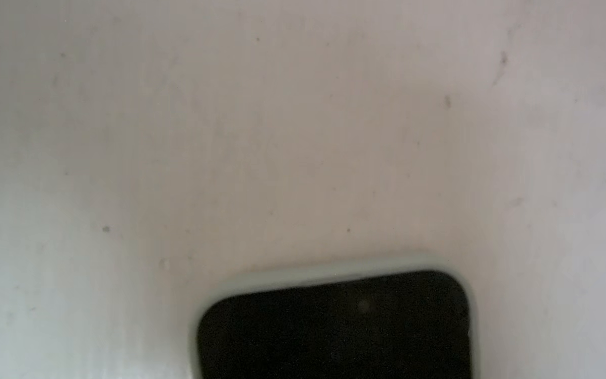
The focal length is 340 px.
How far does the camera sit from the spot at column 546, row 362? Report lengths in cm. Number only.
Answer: 8.9
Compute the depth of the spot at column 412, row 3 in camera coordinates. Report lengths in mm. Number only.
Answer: 86
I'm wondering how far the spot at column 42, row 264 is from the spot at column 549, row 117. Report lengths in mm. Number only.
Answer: 139
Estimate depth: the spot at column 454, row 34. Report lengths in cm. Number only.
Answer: 8.6
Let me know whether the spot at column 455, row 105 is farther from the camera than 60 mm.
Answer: yes
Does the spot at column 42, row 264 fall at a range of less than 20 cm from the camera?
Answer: yes
